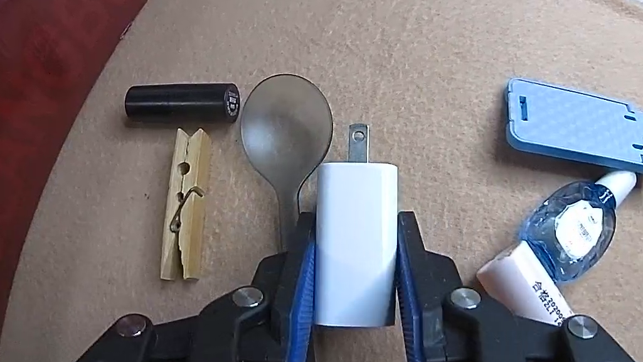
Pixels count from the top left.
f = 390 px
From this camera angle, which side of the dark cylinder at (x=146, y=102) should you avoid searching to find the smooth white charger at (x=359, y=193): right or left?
Left
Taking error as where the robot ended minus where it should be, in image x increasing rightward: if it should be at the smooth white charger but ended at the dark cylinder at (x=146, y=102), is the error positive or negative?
Negative
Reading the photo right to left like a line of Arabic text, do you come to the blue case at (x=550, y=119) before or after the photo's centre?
Before
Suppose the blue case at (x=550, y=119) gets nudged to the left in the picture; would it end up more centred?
Yes
